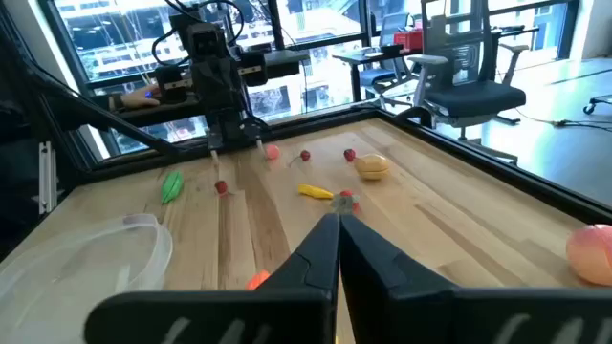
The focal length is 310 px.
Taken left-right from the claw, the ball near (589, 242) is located 0.231 m right.
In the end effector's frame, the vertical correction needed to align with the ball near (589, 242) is 0.094 m down.
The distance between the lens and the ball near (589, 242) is 0.267 m.
